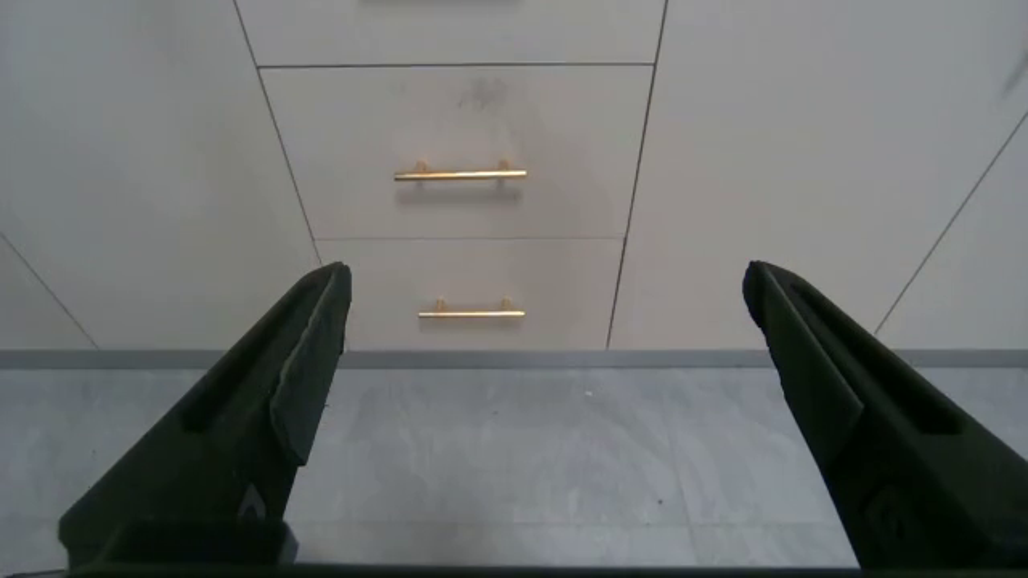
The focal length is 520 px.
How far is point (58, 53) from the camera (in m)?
0.54
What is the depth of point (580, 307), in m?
0.82
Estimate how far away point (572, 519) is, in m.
0.79
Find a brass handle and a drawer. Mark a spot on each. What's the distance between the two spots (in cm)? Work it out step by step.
Brass handle: pixel (490, 313), depth: about 80.7 cm
Drawer: pixel (548, 119), depth: about 58.7 cm
Difference in the image plane: about 24.2 cm
Depth difference = 80.7 - 58.7 = 22.0 cm
Straight-line distance = sqrt(difference in the image plane^2 + depth difference^2) = sqrt(24.2^2 + 22.0^2) = 32.7 cm
